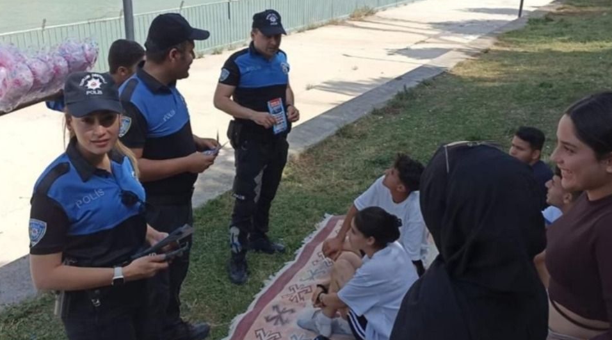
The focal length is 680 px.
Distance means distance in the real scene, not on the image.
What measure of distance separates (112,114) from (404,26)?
1787cm

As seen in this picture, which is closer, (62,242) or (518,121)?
(62,242)

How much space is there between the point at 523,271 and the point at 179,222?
240 centimetres

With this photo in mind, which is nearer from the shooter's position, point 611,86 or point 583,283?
point 583,283

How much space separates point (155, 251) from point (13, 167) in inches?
219

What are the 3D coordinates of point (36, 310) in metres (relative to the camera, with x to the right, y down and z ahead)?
(-1.66, 0.87, 4.25)

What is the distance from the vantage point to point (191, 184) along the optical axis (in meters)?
3.66

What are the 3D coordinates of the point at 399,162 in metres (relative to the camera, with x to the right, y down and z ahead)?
(0.58, -0.04, 4.24)

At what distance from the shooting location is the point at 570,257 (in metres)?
1.94

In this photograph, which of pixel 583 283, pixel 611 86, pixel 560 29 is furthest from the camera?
pixel 560 29

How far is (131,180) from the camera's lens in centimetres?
277

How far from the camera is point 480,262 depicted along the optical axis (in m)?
1.55

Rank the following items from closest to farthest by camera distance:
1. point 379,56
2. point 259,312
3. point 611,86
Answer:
point 259,312, point 611,86, point 379,56

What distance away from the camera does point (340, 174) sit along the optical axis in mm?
6777

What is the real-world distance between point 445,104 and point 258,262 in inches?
209

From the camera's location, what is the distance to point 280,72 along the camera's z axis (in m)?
4.74

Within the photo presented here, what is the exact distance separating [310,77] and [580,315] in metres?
10.7

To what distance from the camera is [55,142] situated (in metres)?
8.56

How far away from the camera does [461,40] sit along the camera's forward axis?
16979 millimetres

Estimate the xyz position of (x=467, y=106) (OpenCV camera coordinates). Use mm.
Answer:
(2221, -871, 9293)

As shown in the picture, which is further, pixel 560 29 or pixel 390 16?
pixel 390 16

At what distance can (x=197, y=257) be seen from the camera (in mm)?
4979

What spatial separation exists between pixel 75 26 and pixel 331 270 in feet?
32.8
